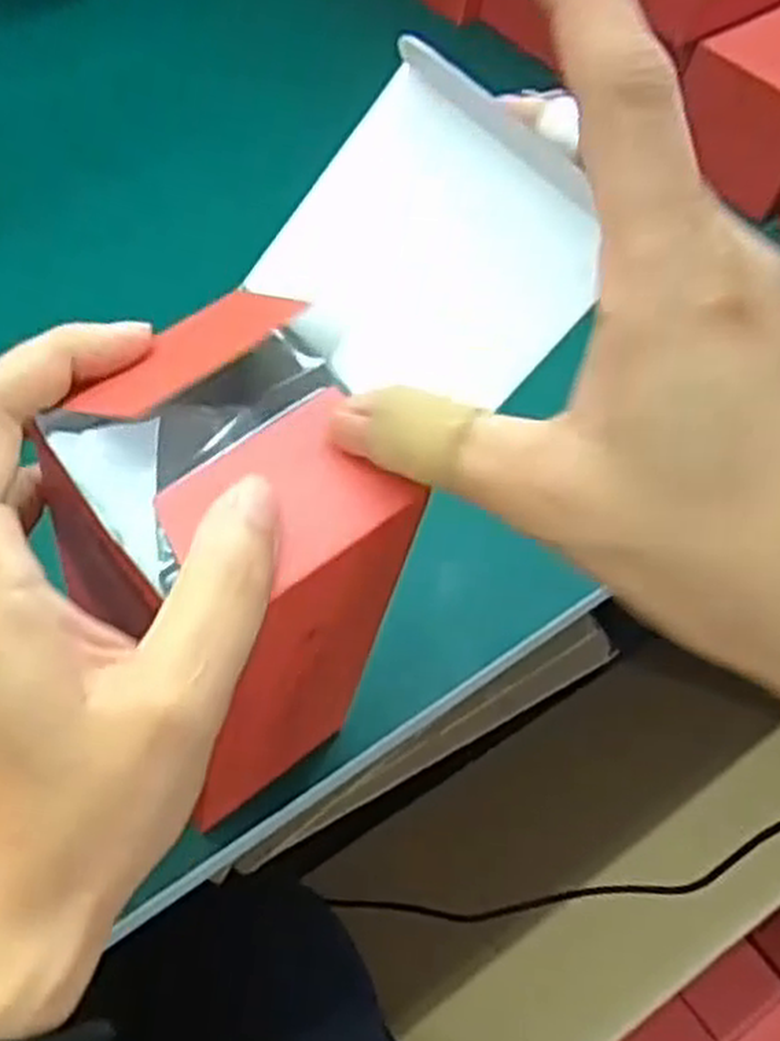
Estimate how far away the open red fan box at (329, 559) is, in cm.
29.7
